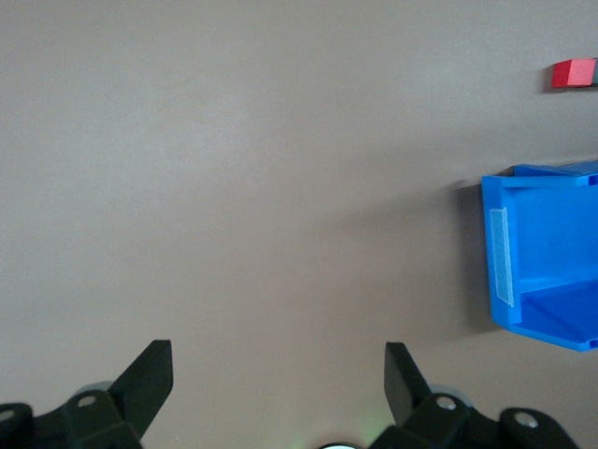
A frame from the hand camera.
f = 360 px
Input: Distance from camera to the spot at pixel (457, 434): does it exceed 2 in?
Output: yes
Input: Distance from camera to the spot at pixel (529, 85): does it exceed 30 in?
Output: no
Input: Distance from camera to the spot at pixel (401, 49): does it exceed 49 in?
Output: no
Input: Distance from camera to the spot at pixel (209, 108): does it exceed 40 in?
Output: no
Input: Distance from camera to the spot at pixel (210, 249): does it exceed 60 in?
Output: no
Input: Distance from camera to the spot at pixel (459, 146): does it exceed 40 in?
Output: no
